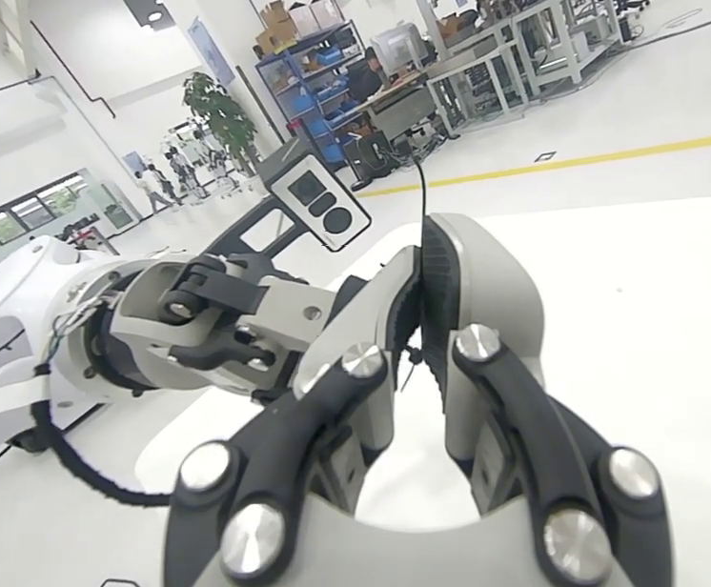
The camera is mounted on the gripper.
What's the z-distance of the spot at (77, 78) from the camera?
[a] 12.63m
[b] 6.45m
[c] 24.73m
b
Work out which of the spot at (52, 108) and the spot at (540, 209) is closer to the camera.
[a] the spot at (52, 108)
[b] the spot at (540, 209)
b
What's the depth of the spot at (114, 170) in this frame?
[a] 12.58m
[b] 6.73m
b
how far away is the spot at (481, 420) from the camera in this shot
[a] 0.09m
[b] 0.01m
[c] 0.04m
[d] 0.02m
a
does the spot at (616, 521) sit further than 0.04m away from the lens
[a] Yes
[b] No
a
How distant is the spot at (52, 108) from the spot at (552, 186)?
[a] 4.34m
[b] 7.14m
b
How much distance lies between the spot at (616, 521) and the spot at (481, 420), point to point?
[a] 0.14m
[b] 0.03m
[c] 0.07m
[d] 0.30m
b
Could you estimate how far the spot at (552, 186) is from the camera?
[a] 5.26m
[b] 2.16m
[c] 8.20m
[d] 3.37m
b
